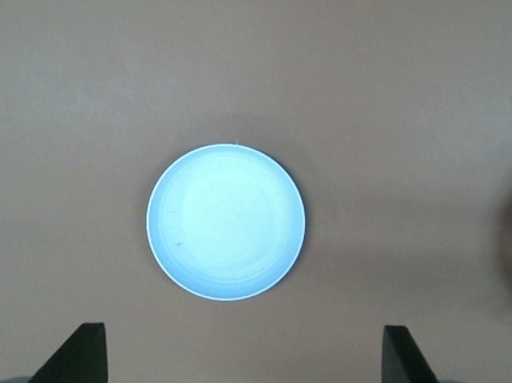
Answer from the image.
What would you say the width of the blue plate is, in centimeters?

19.8

